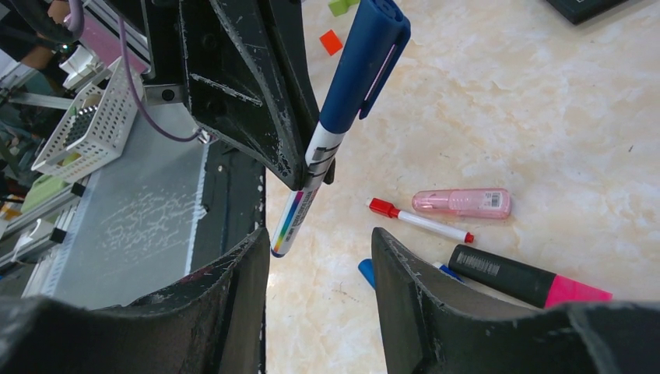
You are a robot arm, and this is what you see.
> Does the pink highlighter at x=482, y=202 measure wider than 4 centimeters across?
No.
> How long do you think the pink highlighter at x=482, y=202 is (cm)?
Approximately 8.5 centimeters.
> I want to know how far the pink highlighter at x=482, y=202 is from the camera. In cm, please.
Approximately 28.8 centimeters.
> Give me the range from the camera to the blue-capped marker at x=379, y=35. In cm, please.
Approximately 8.2 centimeters.
